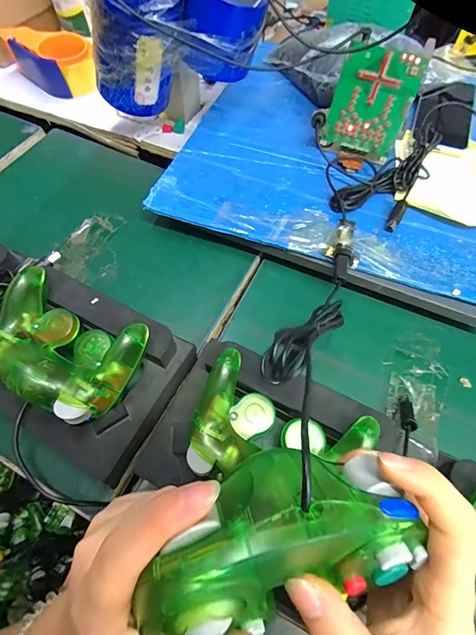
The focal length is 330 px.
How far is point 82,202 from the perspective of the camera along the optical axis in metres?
0.451

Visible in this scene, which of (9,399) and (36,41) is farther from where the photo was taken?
(36,41)

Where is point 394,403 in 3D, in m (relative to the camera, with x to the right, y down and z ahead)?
(0.156, 0.086, 0.334)

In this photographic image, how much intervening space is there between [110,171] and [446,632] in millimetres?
541

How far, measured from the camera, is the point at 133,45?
0.369 m

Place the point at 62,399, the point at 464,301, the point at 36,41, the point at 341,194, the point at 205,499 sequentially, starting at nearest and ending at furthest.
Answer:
the point at 205,499 < the point at 62,399 < the point at 464,301 < the point at 341,194 < the point at 36,41

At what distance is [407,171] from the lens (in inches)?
16.03

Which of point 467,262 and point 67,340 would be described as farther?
point 467,262

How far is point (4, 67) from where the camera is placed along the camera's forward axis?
1.936 ft

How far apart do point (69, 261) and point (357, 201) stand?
355 mm

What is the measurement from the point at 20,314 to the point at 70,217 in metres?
0.187

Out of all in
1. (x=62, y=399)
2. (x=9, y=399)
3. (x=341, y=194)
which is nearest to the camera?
(x=62, y=399)

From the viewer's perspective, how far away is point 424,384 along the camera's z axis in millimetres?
344

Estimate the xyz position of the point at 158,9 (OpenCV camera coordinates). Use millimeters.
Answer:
(-82, -319, 345)

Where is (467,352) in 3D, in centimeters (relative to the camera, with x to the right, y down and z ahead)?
(24.9, 3.8, 36.3)

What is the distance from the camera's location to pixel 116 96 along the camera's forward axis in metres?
0.428

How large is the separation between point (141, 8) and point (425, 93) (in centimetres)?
41.0

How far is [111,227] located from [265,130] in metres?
0.255

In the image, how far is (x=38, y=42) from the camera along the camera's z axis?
1.766 ft

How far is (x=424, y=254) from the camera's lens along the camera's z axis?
0.375 meters

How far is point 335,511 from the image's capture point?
0.136 meters

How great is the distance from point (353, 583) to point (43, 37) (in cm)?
77.9

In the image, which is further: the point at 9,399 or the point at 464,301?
the point at 464,301
